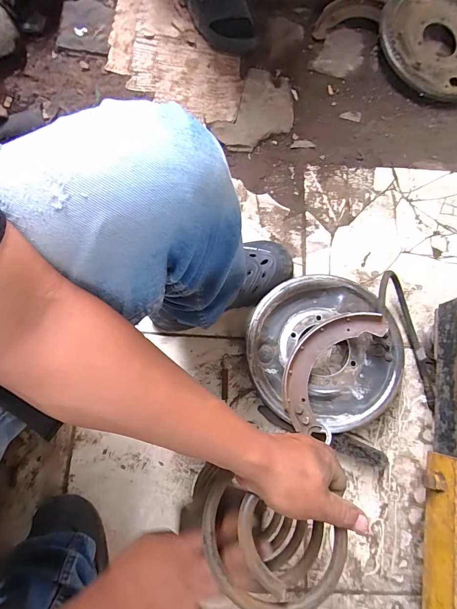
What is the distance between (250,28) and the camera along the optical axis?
0.782 m

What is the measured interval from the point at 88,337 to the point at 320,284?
49.5 centimetres

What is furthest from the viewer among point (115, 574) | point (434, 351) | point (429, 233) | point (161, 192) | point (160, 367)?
point (429, 233)

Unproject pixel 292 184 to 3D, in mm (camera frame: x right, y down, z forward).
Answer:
(138, -261, 762)

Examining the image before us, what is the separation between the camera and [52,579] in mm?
436

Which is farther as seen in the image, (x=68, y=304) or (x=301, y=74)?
(x=301, y=74)

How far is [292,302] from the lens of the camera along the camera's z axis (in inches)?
25.85

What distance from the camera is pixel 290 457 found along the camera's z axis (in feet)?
1.014

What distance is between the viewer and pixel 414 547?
1.932ft

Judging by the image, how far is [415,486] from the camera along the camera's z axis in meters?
0.610

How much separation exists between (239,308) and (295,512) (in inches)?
16.23

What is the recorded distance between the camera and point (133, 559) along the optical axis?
346mm

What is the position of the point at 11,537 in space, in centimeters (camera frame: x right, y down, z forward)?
(-34.0, 36.4, 55.9)

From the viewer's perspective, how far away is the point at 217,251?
1.212 ft

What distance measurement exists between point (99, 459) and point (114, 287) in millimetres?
457

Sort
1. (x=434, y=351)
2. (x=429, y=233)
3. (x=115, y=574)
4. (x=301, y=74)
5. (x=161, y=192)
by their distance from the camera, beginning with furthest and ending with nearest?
(x=301, y=74) → (x=429, y=233) → (x=434, y=351) → (x=115, y=574) → (x=161, y=192)

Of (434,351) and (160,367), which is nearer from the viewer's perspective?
(160,367)

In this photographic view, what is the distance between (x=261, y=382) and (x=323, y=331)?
0.136m

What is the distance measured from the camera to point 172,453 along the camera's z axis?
0.611 meters

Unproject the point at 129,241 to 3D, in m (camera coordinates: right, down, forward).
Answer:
(-0.064, -0.041, 0.228)

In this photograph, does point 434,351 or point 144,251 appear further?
point 434,351

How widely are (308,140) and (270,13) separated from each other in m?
0.333

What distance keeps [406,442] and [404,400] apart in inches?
2.83
